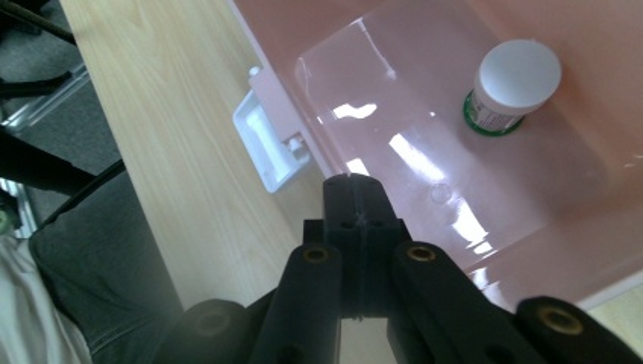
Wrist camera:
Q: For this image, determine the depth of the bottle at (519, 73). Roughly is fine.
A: 0.18 m
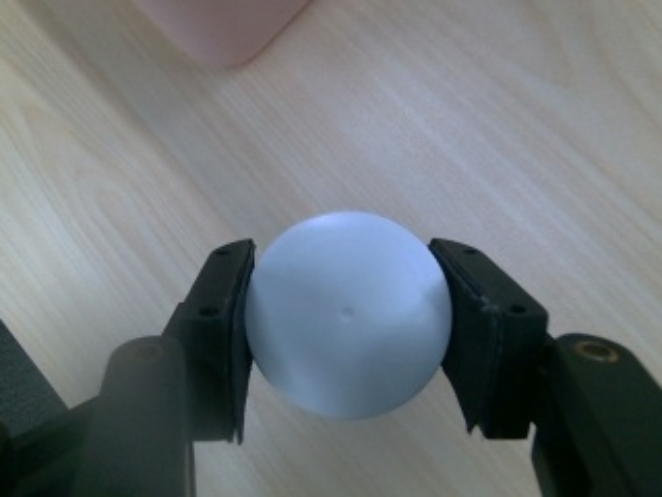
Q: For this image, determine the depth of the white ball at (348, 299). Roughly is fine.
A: 0.08 m
